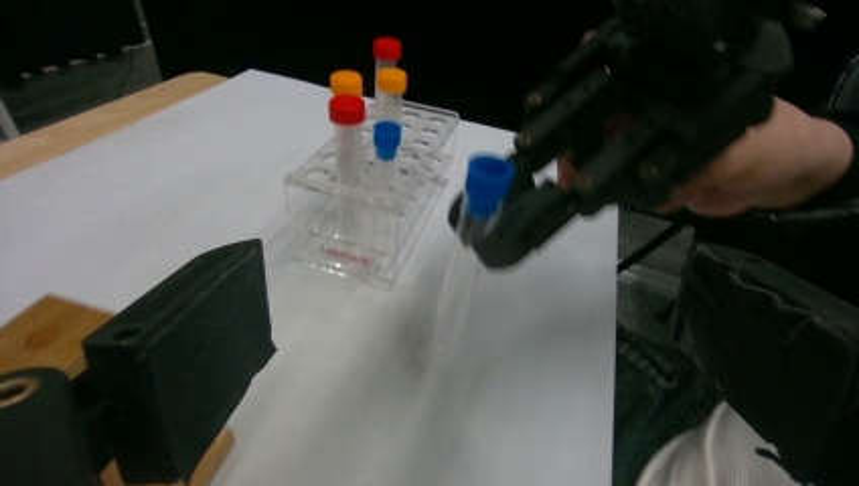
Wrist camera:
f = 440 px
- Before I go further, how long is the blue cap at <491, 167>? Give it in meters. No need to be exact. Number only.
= 0.02
